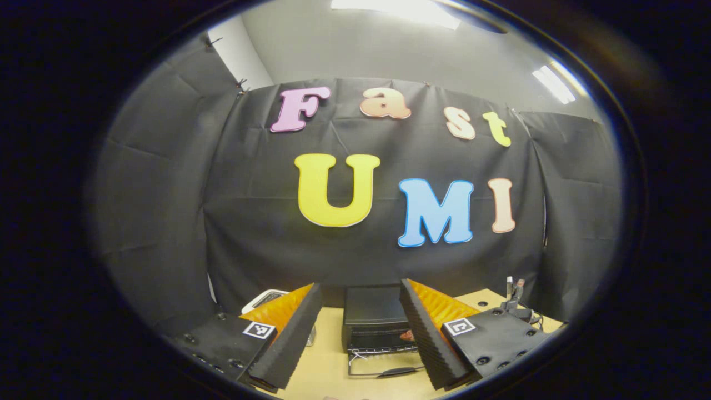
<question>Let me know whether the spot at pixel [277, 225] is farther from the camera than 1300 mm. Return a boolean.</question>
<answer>false</answer>
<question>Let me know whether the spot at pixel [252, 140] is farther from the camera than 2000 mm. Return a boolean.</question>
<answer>false</answer>
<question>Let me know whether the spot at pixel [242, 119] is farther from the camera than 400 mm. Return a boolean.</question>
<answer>true</answer>
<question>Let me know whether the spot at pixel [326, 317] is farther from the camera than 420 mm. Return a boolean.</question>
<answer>true</answer>
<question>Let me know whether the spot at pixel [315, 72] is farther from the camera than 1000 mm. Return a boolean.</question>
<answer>true</answer>
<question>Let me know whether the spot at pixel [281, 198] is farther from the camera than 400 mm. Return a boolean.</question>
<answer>true</answer>
